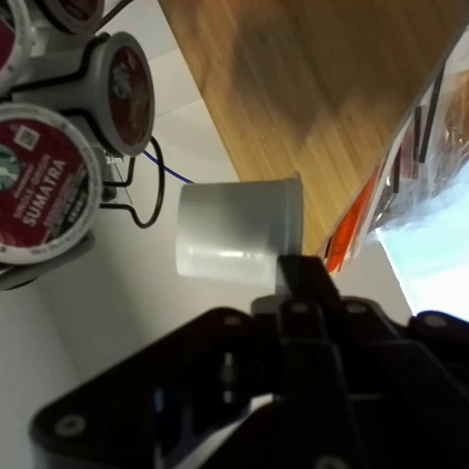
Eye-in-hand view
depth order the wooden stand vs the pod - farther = the wooden stand
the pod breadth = 4.8 cm
